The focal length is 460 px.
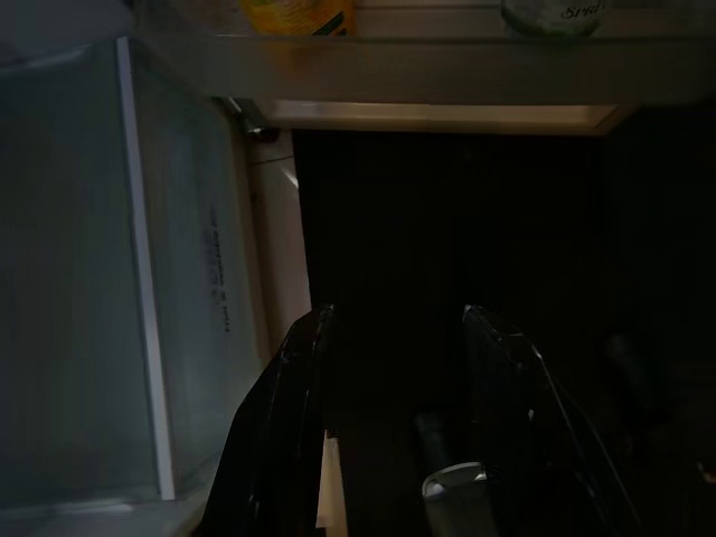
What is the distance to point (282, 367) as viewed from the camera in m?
0.081

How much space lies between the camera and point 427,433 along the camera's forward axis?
2.272 ft

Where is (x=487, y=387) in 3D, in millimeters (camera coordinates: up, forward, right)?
(-24, 89, 24)

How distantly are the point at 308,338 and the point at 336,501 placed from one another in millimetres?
688

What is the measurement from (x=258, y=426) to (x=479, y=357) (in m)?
0.048

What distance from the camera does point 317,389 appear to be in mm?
79

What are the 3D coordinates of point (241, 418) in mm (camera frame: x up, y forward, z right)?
(-24, 73, -19)

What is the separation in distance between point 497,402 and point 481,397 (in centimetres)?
1.2

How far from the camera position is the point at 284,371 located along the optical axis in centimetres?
7.9

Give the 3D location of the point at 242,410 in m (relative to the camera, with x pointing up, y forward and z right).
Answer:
(-0.023, 0.075, -0.020)

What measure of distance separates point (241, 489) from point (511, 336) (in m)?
0.054

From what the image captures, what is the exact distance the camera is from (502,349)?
84mm

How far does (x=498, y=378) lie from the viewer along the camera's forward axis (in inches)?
3.30

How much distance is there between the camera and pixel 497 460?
8.3 centimetres

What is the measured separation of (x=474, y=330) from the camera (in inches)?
3.91

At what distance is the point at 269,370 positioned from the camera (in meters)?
0.081
